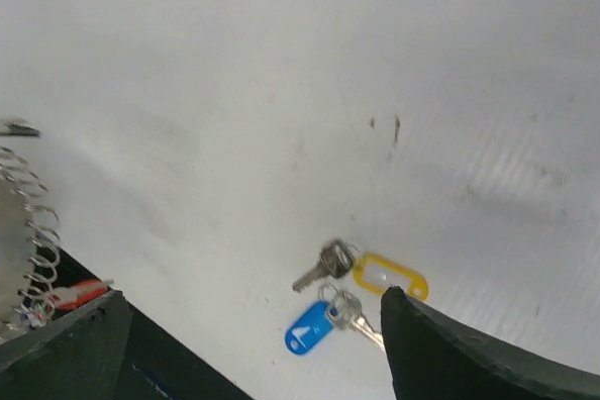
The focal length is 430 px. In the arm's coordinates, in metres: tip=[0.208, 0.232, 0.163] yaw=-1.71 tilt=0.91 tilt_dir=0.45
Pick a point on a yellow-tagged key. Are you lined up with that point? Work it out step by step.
Yellow-tagged key: pixel (377, 273)
Going straight down, the gripper lands at: (390, 235)
Gap right in the image ~ -0.006 m
Gap up in the image ~ -0.024 m
Image right, in the arm's axes = (cos(yaw), sin(yaw)) = (cos(-1.71), sin(-1.71)) = (-0.139, -0.990)
Image up, in the arm's axes = (-sin(yaw), cos(yaw)) = (0.990, -0.139)
Move = gap right * image right + gap up * image up = -0.006 * (-0.139, -0.990) + (-0.024) * (0.990, -0.139) = (-0.023, 0.009) m
Goal = tip + move = (0.208, 0.232) + (-0.023, 0.009) = (0.185, 0.241) m
Length of the move = sqrt((-0.023)**2 + 0.009**2) = 0.025 m
Lined up (within 0.02 m)? 0.025 >= 0.02, so no
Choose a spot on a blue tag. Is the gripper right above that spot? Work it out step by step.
Blue tag: pixel (311, 327)
Going straight down, the gripper lands at: (390, 235)
Gap right in the image ~ -0.050 m
Gap up in the image ~ -0.069 m
Image right, in the arm's axes = (cos(yaw), sin(yaw)) = (cos(-1.71), sin(-1.71)) = (-0.139, -0.990)
Image up, in the arm's axes = (-sin(yaw), cos(yaw)) = (0.990, -0.139)
Move = gap right * image right + gap up * image up = -0.050 * (-0.139, -0.990) + (-0.069) * (0.990, -0.139) = (-0.061, 0.059) m
Goal = tip + move = (0.208, 0.232) + (-0.061, 0.059) = (0.147, 0.291) m
Length of the move = sqrt((-0.061)**2 + 0.059**2) = 0.085 m
Lined up (within 0.02 m)? 0.085 >= 0.02, so no
